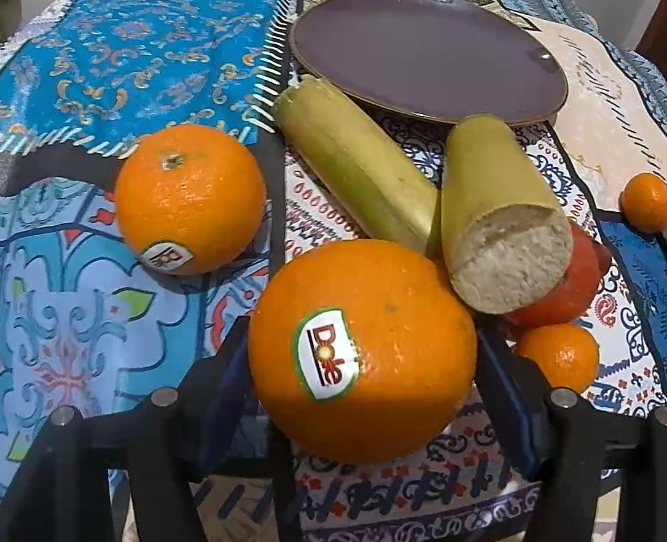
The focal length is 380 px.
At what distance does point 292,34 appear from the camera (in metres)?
0.208

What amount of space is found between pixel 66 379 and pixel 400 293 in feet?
0.435

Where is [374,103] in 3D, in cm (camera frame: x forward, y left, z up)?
(17.1, -2.0, 8.2)

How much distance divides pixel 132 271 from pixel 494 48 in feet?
0.923

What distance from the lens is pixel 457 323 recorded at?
94 millimetres

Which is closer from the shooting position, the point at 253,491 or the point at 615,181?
the point at 253,491

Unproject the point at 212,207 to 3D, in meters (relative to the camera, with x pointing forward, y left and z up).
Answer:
(0.123, 0.042, 0.021)

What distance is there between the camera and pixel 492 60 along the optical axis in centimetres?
22.7

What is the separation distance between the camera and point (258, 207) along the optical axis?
0.463 feet

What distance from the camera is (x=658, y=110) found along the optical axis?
0.793 ft

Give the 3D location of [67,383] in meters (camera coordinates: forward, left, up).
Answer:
(0.119, 0.107, -0.048)

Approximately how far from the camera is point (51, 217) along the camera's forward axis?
0.139 meters

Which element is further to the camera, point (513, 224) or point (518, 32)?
point (518, 32)

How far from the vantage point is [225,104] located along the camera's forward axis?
186mm

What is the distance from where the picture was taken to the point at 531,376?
0.268 ft

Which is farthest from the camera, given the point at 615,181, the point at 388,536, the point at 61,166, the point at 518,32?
the point at 518,32

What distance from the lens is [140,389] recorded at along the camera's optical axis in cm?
11.5

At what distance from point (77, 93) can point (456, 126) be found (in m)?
0.224

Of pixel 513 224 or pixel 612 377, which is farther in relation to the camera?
pixel 612 377

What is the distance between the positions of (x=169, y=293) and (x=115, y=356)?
0.118ft

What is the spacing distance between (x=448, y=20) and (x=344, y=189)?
0.216m

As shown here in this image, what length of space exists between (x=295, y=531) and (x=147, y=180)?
125mm

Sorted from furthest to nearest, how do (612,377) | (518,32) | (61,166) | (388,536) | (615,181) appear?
(518,32) → (615,181) → (61,166) → (612,377) → (388,536)
